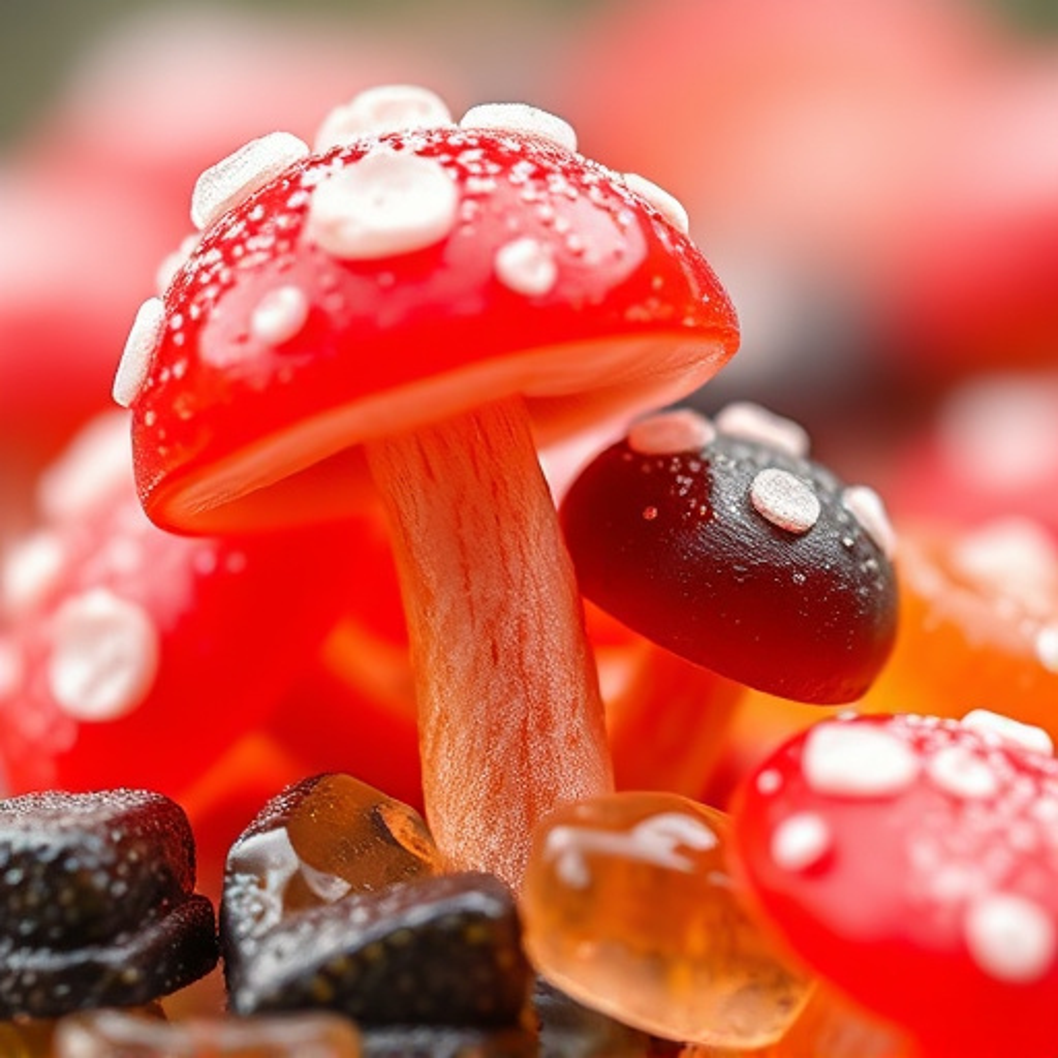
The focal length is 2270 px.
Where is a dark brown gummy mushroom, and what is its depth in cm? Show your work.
Pixel: (736, 552)
Edge pixels: (592, 465), (889, 643)
Apparent size = √((889 − 592)² + (643 − 465)²) = 346 px
True size ≈ 1.5 cm
Distance = focal length × true size / apparent size = 2270 × 1.5 / 346 = 9.8 cm
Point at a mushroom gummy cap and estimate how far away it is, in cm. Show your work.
Pixel: (410, 317)
Edge pixels: (129, 399), (678, 234)
Apparent size = √((678 − 129)² + (399 − 234)²) = 573 px
True size ≈ 2.1 cm
Distance = focal length × true size / apparent size = 2270 × 2.1 / 573 = 8.3 cm
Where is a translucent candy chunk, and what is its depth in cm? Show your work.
Pixel: (654, 922)
Edge pixels: (546, 823), (775, 1038)
Apparent size = √((775 − 546)² + (1038 − 823)²) = 314 px
True size ≈ 1.1 cm
Distance = focal length × true size / apparent size = 2270 × 1.1 / 314 = 8.0 cm
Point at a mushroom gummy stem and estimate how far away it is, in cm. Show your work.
Pixel: (490, 635)
Edge pixels: (461, 416), (519, 887)
Apparent size = √((519 − 461)² + (887 − 416)²) = 475 px
True size ≈ 2.0 cm
Distance = focal length × true size / apparent size = 2270 × 2.0 / 475 = 9.6 cm
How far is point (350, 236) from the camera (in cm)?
8.3
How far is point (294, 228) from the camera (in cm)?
8.6
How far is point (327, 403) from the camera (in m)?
0.08
